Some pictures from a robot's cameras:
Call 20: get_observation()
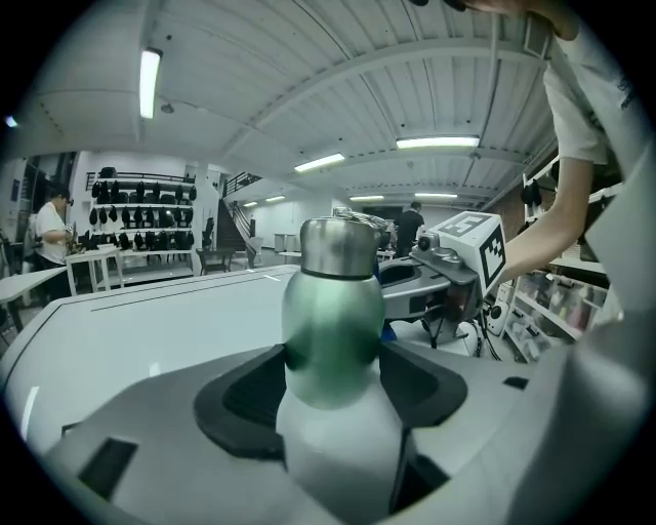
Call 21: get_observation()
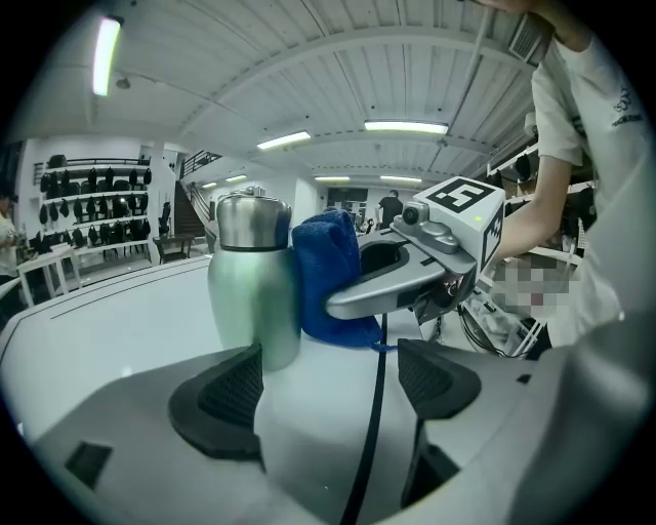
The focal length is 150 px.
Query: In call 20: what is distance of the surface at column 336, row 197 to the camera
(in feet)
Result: 15.2ft
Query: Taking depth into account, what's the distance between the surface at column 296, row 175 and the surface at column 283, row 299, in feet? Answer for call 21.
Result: 16.2ft
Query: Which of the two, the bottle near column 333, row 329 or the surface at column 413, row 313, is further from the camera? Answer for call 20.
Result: the surface at column 413, row 313
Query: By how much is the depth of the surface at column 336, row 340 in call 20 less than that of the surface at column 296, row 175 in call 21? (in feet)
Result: 13.3ft
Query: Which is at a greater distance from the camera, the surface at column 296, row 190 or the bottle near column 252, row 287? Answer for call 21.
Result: the surface at column 296, row 190
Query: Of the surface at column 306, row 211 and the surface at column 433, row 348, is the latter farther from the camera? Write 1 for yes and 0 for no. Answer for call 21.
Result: 0
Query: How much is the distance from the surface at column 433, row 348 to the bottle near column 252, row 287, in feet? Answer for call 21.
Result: 0.4ft
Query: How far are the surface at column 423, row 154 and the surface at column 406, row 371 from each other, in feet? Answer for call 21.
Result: 13.5ft
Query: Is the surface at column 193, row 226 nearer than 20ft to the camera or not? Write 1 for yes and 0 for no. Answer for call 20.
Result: 1
